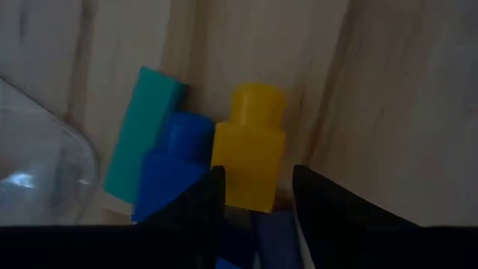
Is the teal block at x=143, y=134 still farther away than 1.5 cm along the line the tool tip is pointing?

yes

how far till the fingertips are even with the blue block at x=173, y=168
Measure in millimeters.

8 mm

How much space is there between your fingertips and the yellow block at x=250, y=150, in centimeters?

1.4 cm

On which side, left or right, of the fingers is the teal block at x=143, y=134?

left

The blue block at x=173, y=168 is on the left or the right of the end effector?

left

